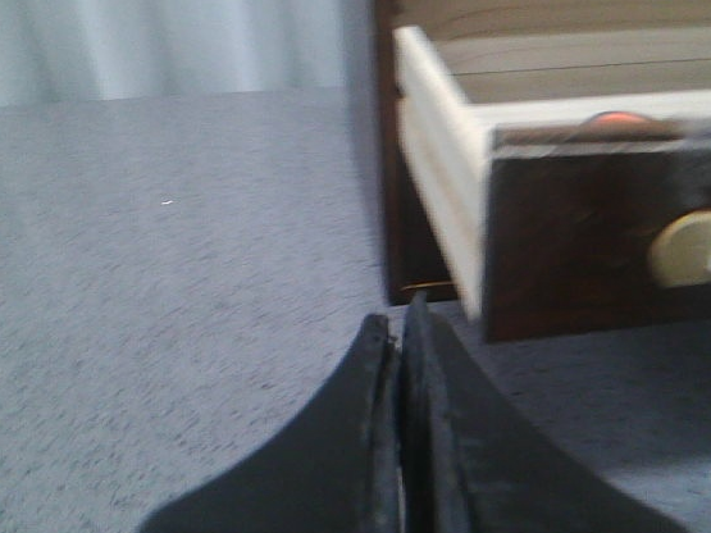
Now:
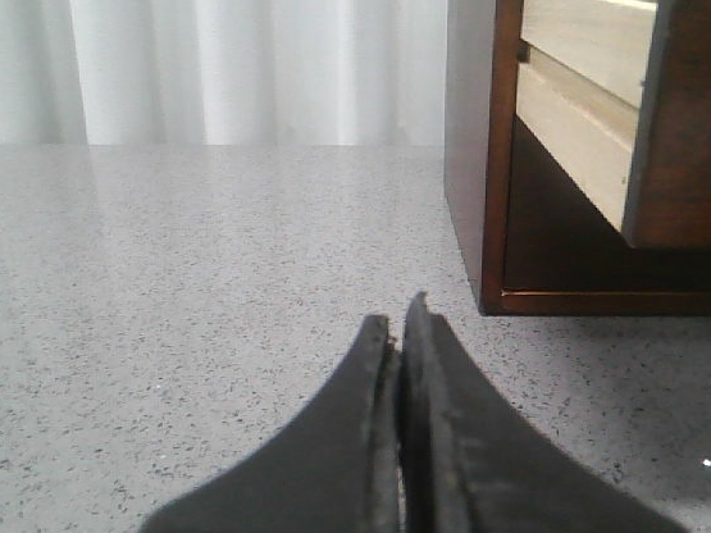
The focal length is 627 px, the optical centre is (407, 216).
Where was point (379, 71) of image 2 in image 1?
[277, 15]
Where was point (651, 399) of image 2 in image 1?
[522, 379]
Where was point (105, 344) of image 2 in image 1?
[46, 373]
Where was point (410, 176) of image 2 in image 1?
[317, 132]
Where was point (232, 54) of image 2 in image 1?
[117, 5]
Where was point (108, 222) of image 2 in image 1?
[18, 219]
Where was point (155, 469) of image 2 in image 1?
[117, 501]
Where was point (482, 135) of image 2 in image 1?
[376, 152]
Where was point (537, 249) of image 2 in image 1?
[431, 249]
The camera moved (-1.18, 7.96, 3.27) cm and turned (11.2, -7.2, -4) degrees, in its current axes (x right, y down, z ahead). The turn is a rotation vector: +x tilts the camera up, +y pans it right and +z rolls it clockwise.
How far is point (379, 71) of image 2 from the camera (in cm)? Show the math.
In image 1: (277, 15)
Lens distortion: small
Without the rotation = (277, 15) rotated by (-11.2, 7.2, 4) degrees = (371, 141)
Parallax in y = 141 - 71 = 70 px
Pixels from centre = 141 - 216 = -75 px
Depth = (focal length * move down - pixels from centre * move ahead) / parallax = (627 * 7.96 - (-75) * 3.27) / 70 = (4990.92 - (-245.25)) / 70 = 5236.17 / 70 = 74.8 cm
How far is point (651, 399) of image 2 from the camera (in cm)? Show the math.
In image 1: (522, 379)
Lens distortion: small
Without the rotation = (522, 379) rotated by (-11.2, 7.2, 4) degrees = (601, 538)
Parallax in y = 538 - 399 = 139 px
Pixels from centre = 538 - 216 = 322 px
Depth = (focal length * move down - pixels from centre * move ahead) / parallax = (627 * 7.96 - 322 * 3.27) / 139 = (4990.92 - 1052.94) / 139 = 3937.98 / 139 = 28.3 cm
